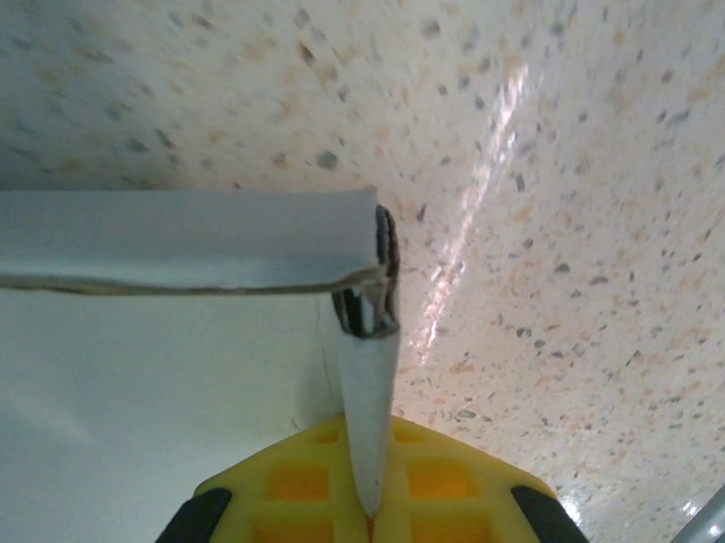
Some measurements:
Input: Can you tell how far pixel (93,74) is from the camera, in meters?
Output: 0.071 meters
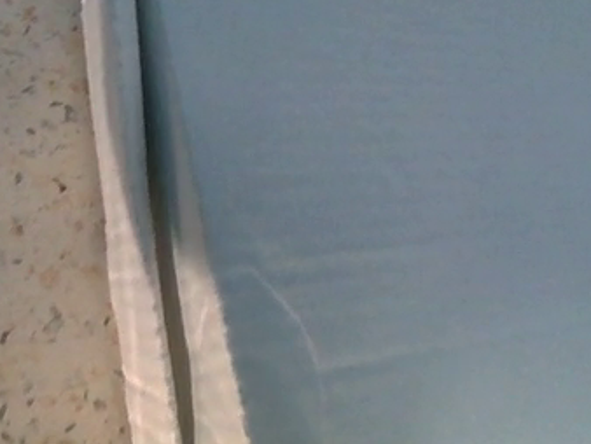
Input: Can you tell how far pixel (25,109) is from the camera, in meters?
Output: 0.132 meters
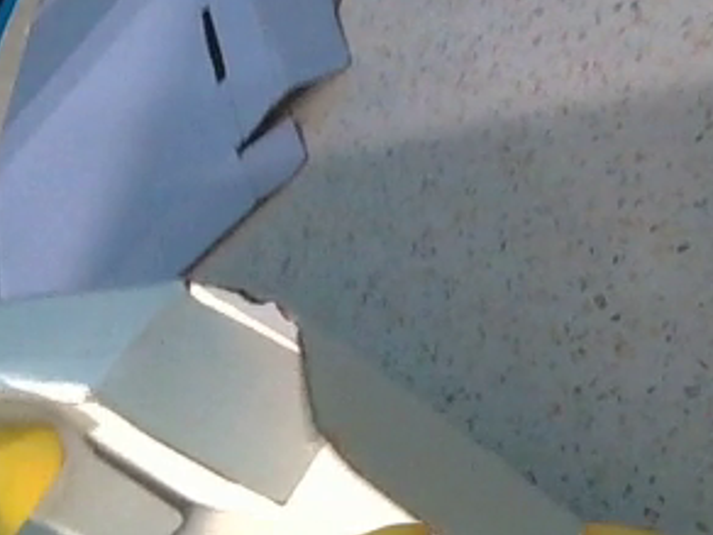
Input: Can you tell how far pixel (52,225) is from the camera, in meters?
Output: 0.518 meters
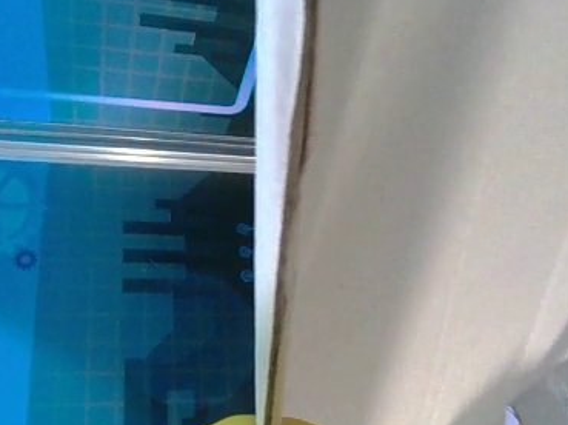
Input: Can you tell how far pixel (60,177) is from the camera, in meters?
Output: 0.836 meters
